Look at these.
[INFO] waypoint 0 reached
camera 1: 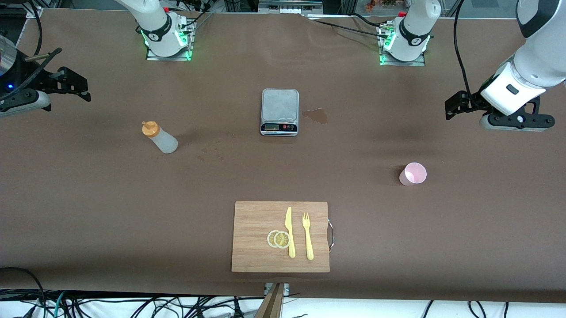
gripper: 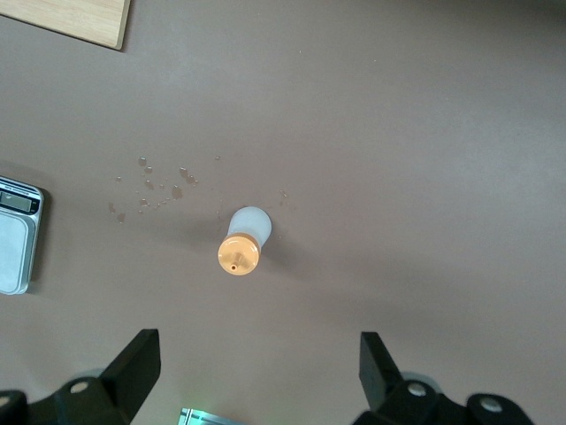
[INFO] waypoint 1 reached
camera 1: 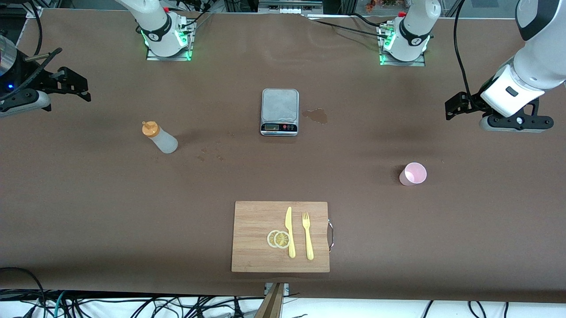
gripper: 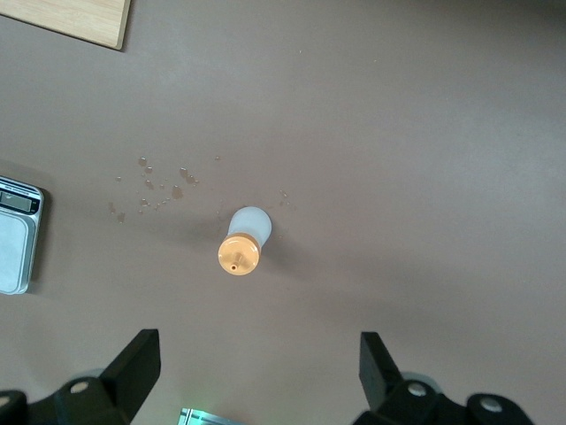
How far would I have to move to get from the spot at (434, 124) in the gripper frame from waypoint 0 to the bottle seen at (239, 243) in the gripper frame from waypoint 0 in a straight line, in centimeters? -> 37.1 cm
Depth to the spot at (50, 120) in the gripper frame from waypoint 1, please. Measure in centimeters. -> 57.5 cm
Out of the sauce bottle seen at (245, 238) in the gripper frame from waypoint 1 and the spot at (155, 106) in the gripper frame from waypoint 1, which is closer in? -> the sauce bottle seen at (245, 238) in the gripper frame from waypoint 1
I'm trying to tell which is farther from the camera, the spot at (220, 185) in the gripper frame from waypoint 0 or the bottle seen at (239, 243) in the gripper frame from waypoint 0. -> the spot at (220, 185) in the gripper frame from waypoint 0
